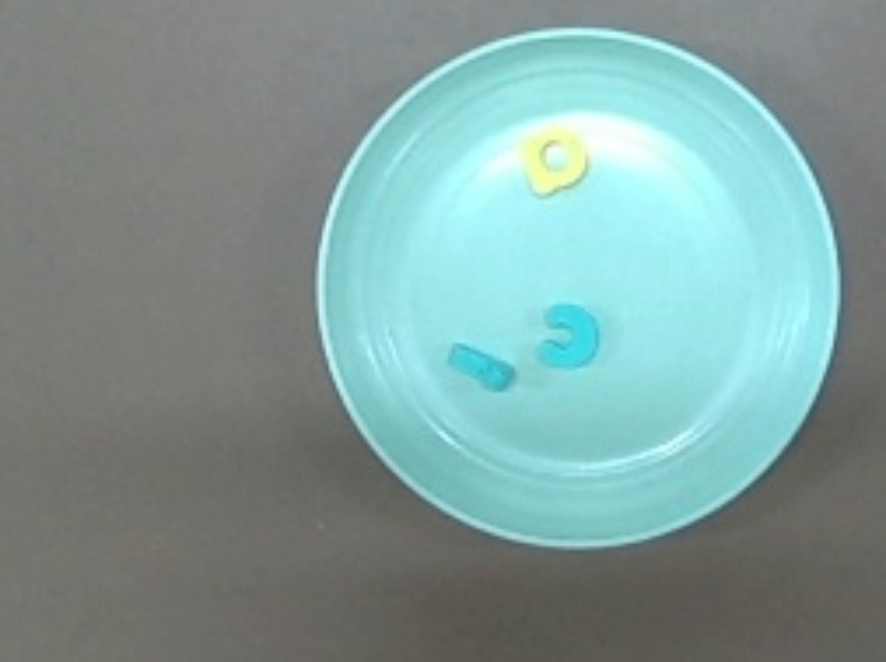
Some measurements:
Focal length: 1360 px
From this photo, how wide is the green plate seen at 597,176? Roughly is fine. Approx. 20 centimetres
